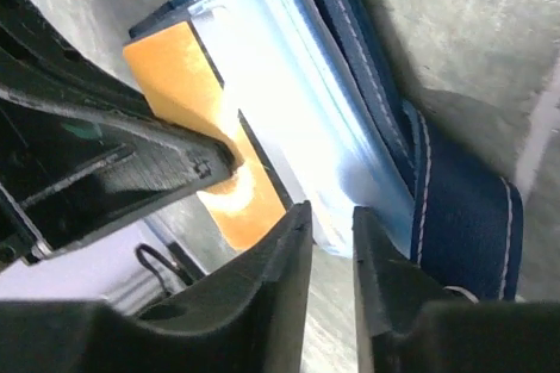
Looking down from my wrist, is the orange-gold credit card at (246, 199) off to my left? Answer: Yes
